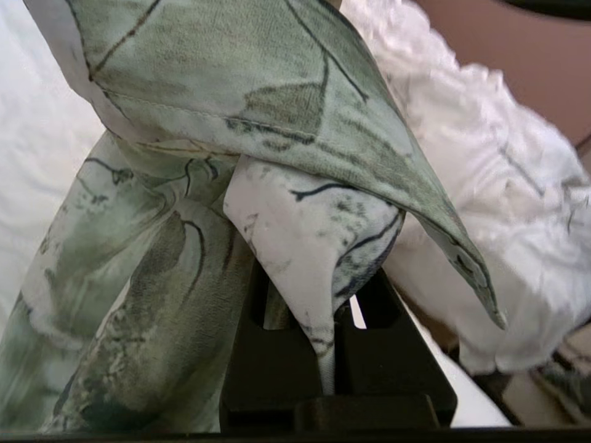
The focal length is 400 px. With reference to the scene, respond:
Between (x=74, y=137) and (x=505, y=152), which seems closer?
(x=74, y=137)

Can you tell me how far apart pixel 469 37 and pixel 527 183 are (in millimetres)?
1505

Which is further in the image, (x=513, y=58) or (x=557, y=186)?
(x=513, y=58)

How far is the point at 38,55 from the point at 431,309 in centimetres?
101.4

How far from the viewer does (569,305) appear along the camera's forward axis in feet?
2.915

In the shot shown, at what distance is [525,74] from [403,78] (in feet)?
4.838

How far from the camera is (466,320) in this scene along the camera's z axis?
3.331 feet

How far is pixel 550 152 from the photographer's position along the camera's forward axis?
1.193m

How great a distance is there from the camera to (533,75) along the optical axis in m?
2.120

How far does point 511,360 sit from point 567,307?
187mm

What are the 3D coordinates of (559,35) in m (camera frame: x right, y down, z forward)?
(1.256, -0.891, 1.998)

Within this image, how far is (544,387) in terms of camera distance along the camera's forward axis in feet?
5.185

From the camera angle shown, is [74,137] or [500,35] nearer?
[74,137]

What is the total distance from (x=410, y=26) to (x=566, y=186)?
699 millimetres

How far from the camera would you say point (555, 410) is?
153.4 centimetres

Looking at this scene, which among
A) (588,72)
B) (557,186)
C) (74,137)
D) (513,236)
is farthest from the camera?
(588,72)

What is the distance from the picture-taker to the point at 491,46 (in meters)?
2.151

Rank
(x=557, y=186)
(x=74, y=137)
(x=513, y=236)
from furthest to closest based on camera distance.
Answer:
(x=557, y=186), (x=513, y=236), (x=74, y=137)

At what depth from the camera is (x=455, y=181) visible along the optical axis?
0.915 m

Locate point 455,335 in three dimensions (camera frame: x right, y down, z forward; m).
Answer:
(0.413, 0.295, 1.059)

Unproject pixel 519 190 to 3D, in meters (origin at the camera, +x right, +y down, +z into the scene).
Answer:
(0.530, -0.074, 0.984)

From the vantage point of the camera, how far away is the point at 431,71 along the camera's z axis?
1.015m

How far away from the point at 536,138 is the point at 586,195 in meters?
0.256
